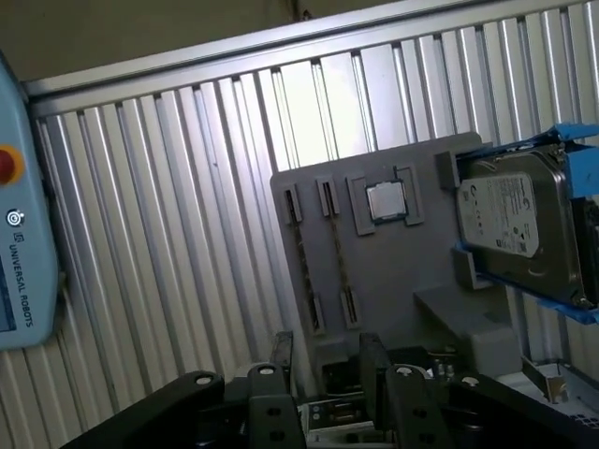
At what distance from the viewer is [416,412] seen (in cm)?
8.6

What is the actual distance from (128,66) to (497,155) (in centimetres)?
33.7

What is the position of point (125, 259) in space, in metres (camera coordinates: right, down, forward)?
(-0.179, 0.031, 0.377)

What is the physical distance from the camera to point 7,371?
1.292 ft

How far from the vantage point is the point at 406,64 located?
13.73 inches

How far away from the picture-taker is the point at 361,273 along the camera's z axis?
1.187ft

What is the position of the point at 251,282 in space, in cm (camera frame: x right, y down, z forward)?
(-5.0, 5.5, 37.6)

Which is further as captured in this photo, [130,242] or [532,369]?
[130,242]

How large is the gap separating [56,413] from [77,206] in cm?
22.9

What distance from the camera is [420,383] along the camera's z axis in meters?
0.10

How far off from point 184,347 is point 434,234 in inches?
10.96

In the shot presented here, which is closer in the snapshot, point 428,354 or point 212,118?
point 428,354

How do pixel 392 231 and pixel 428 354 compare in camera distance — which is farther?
pixel 392 231

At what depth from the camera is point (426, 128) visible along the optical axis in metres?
0.35

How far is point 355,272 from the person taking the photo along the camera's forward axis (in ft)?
1.19

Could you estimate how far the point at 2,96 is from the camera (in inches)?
12.91

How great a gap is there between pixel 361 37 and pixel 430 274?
9.27 inches
